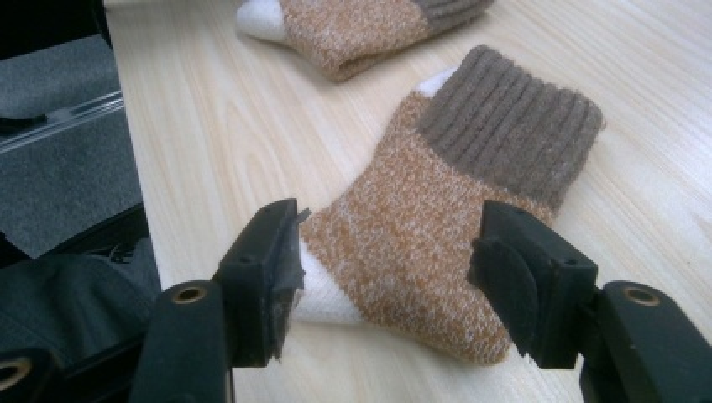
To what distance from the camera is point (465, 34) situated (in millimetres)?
266

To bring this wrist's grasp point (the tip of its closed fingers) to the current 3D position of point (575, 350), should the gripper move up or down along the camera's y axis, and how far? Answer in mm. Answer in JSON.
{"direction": "down", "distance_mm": 23}

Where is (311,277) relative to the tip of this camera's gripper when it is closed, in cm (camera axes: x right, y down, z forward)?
(-2.7, 2.5, 3.9)

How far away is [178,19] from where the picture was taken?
0.968 feet

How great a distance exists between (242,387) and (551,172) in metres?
0.172

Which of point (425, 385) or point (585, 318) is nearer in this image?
point (585, 318)

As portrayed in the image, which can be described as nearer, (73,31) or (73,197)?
(73,197)

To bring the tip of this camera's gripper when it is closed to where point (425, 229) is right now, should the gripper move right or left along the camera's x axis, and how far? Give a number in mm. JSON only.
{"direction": "right", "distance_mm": 22}

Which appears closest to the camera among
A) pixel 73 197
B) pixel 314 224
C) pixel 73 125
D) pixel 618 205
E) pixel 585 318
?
pixel 585 318

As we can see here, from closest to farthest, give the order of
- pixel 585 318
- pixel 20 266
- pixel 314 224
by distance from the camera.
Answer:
1. pixel 585 318
2. pixel 314 224
3. pixel 20 266

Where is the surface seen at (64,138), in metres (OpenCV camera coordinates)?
(-0.849, -0.183, 1.058)

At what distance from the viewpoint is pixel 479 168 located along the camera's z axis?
0.588 feet

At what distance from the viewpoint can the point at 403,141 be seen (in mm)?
189

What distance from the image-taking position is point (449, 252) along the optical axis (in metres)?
0.155

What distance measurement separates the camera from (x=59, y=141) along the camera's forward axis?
1.052m

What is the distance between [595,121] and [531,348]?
0.152 m

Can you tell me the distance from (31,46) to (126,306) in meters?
1.260

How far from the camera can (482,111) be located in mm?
189

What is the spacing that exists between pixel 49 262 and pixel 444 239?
0.328 meters

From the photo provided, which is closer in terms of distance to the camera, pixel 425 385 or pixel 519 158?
pixel 425 385

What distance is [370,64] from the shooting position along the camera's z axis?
9.88 inches

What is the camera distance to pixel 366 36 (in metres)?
0.242

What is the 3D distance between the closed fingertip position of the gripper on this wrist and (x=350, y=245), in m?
0.047

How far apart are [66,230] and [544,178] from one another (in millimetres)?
1105

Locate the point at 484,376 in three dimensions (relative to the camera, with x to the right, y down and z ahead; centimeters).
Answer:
(5.5, 7.5, 15.6)

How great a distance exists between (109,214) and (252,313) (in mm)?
1052

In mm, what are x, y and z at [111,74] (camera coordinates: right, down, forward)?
(-793, -413, 1180)
